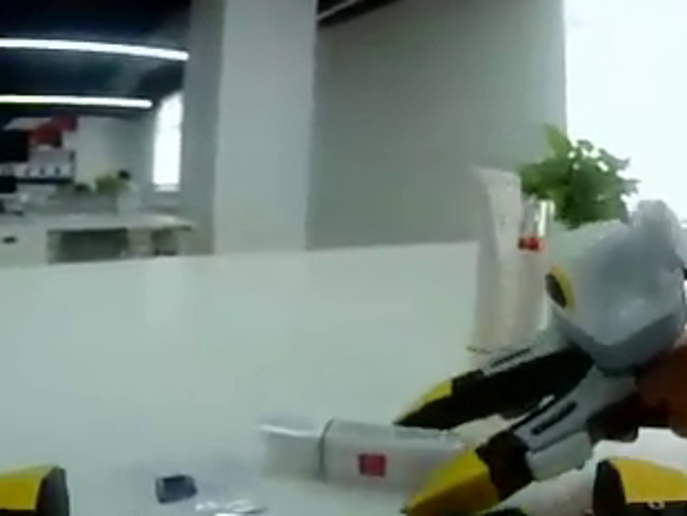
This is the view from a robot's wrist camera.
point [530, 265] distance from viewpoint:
0.40 m.
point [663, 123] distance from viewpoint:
2.03 m.
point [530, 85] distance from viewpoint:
2.55 m.
